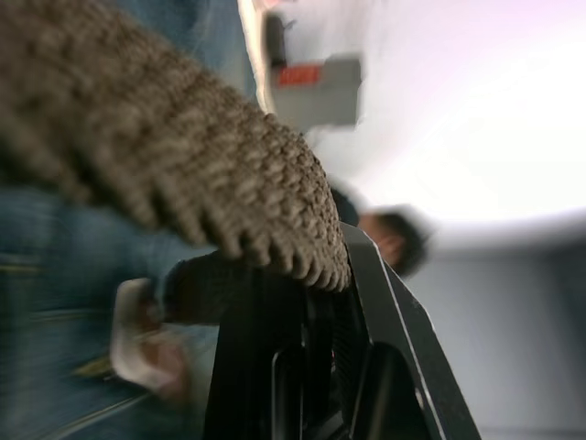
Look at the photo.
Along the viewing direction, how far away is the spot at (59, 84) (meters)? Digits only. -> 0.040
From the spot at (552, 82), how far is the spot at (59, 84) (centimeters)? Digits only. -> 106.6
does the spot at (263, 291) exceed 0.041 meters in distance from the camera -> yes
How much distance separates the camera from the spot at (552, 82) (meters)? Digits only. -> 0.838
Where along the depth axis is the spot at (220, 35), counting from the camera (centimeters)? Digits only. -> 29.6
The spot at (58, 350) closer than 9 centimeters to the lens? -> no
